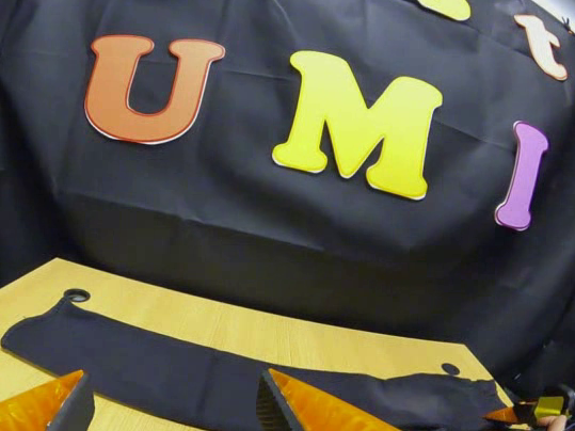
[request] Give me the range from the camera to the dark denim jeans located at (189, 376).
[reply] About 42.6 cm.
[request] distance from camera to the point at (88, 181)?
[reply] Approximately 66.6 cm.
[request] What distance separates the point at (349, 239) from the camera?
[reply] The point at (349, 239) sits about 75.9 cm away.
[request] dist the dark denim jeans located at (189, 376) to the point at (349, 239)?
[reply] About 47.5 cm.
[request] The point at (113, 355) to the point at (243, 225), how far?
[reply] It comes to 40.1 cm.
